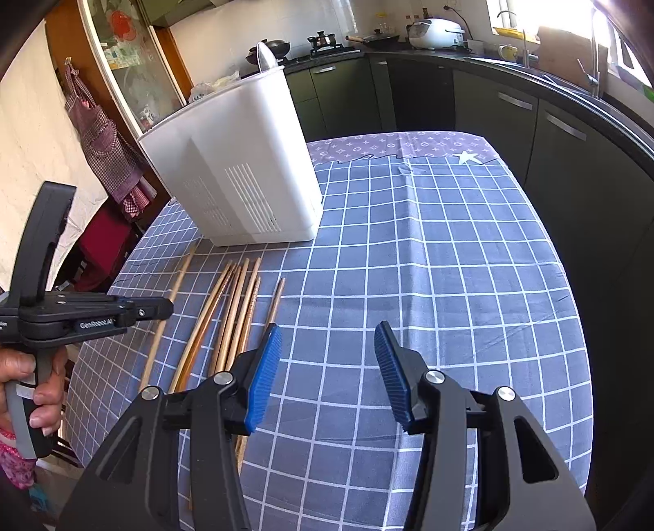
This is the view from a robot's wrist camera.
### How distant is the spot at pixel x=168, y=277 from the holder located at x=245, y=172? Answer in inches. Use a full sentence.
The Euclidean distance from the holder located at x=245, y=172 to the spot at pixel x=168, y=277 measures 7.2 inches.

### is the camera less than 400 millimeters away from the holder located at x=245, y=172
yes

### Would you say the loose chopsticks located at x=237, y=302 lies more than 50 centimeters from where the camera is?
no

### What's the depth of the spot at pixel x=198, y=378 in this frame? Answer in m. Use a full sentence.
Along the camera's viewing axis, the spot at pixel x=198, y=378 is 0.177 meters out.

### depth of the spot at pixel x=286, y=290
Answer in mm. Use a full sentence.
From the lens, the spot at pixel x=286, y=290 is about 212 millimeters away.

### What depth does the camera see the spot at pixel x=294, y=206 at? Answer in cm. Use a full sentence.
The spot at pixel x=294, y=206 sits 20.6 centimeters from the camera.

